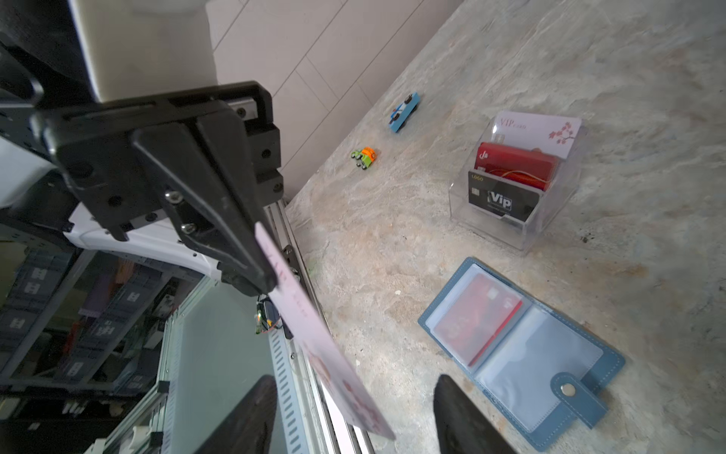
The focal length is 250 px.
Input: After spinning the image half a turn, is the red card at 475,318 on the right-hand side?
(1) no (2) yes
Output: 1
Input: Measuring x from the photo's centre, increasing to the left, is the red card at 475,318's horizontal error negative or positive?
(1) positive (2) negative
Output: 2
